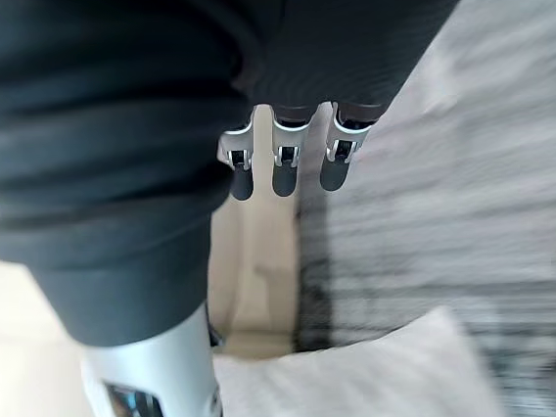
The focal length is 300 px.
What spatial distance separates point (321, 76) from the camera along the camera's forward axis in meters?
0.07

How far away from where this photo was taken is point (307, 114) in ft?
0.45

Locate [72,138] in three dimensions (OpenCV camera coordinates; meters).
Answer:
(-0.030, -0.010, 0.042)

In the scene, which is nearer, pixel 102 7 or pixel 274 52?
pixel 102 7

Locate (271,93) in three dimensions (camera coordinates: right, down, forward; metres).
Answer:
(-0.002, -0.030, 0.079)

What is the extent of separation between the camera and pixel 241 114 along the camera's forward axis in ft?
0.20

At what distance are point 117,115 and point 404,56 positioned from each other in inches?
2.53

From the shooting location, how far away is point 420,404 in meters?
0.33

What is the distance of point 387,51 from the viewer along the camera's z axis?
69 mm

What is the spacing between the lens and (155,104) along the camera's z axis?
45 mm

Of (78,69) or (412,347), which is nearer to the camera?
(78,69)

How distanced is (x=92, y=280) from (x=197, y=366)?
30 mm

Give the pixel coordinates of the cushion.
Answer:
(367, 382)

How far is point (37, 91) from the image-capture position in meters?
0.04

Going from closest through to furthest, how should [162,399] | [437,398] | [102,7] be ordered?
1. [102,7]
2. [162,399]
3. [437,398]

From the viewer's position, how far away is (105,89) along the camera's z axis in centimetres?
4.1

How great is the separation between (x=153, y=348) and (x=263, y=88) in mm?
65
